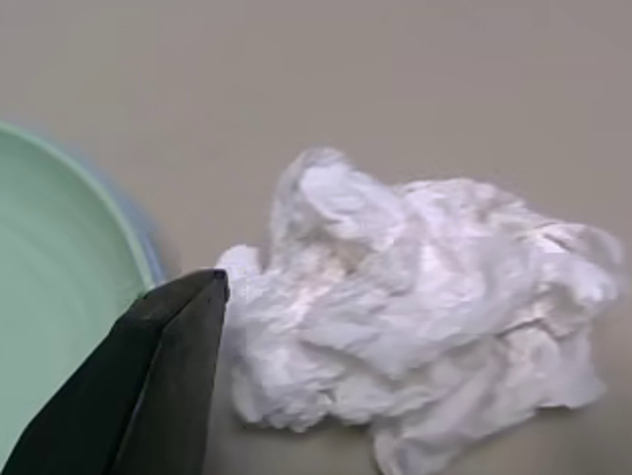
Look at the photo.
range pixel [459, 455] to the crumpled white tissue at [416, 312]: 4 cm
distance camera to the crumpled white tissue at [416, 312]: 15 cm
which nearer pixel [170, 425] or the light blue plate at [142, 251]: Pixel [170, 425]
